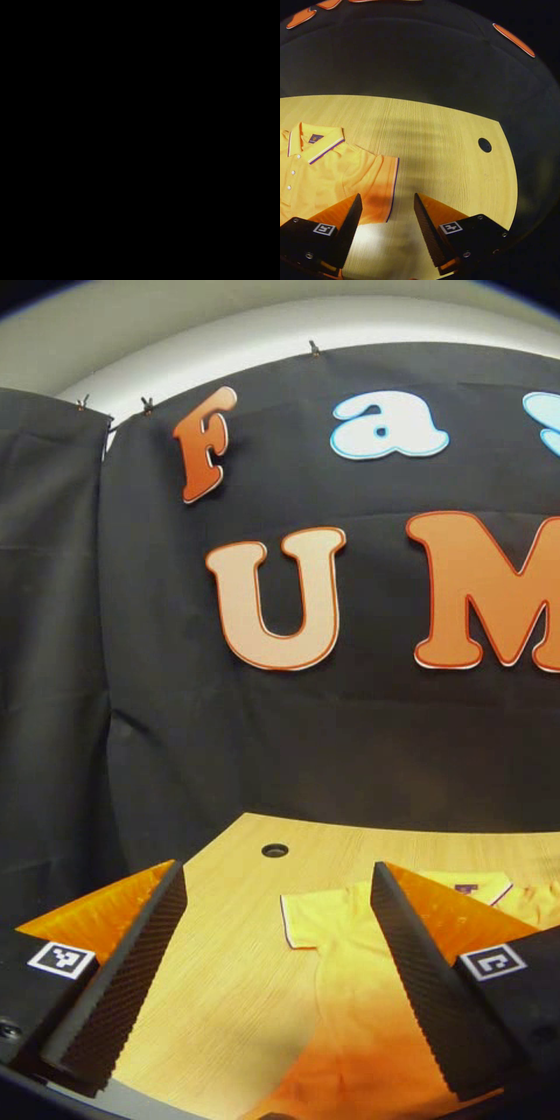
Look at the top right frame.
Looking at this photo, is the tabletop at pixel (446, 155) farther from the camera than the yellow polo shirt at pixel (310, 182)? Yep.
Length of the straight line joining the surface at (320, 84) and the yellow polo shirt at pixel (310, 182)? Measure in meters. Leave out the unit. 0.356
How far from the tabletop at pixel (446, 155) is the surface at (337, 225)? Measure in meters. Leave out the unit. 0.249
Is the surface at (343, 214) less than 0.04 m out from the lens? Nope.
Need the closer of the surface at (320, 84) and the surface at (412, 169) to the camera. surface at (412, 169)
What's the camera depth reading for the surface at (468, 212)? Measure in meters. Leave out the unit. 0.202
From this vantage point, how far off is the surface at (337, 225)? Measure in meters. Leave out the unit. 0.059
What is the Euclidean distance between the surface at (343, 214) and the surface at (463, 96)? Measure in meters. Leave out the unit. 0.415
